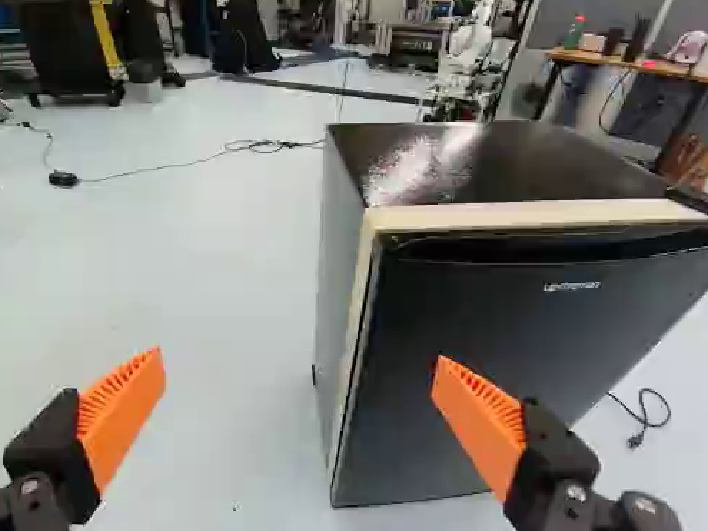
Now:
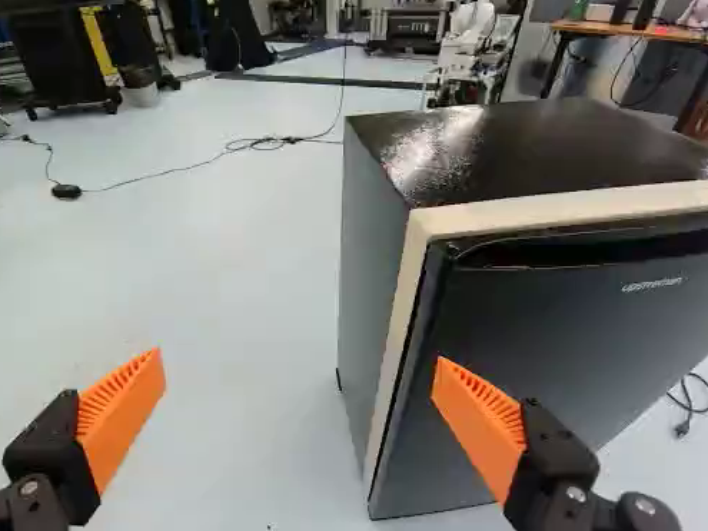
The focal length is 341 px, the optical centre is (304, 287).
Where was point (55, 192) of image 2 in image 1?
[51, 179]
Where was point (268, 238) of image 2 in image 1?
[258, 237]
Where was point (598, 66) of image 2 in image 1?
[589, 94]
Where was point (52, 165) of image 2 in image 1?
[51, 152]
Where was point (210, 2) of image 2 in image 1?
[220, 4]
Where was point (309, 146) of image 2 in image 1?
[304, 151]
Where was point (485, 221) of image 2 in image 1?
[426, 220]
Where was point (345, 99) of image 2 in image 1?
[344, 109]
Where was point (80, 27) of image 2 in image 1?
[89, 20]
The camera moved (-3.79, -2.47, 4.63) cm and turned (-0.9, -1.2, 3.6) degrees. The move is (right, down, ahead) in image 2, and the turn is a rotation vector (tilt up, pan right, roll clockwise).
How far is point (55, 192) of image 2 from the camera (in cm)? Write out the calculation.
Same point in image 1: (51, 179)
Lens distortion: small
Corrected for the turn = (51, 179) rotated by (0.9, 1.2, -3.6) degrees = (54, 191)
Shift in x = 54 - 55 = -1 px, too small to triangulate
Depth by eye: about 219.6 cm
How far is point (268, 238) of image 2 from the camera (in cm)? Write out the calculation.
Same point in image 1: (258, 237)
Lens distortion: small
Corrected for the turn = (258, 237) rotated by (0.9, 1.2, -3.6) degrees = (262, 234)
Shift in x = 262 - 268 = -6 px, too small to triangulate
Depth by eye: about 175.9 cm
